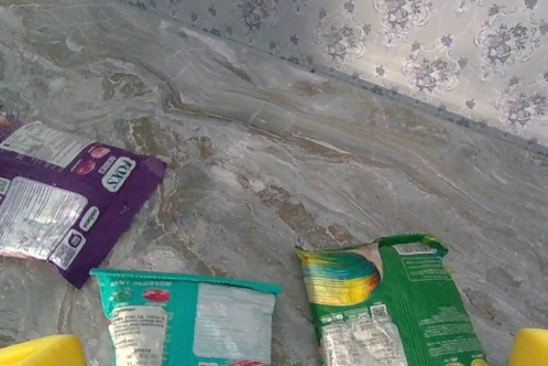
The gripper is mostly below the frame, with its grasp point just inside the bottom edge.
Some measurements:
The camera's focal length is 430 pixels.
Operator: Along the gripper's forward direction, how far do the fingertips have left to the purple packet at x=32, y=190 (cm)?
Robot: 23.8 cm
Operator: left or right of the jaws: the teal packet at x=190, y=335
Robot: Left
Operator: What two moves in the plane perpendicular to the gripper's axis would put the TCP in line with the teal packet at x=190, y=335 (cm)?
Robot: Left 6.8 cm, then down 13.3 cm
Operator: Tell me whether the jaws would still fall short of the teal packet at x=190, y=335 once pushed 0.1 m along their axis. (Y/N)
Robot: Y
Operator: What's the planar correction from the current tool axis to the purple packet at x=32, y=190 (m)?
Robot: Left 0.208 m, then down 0.073 m
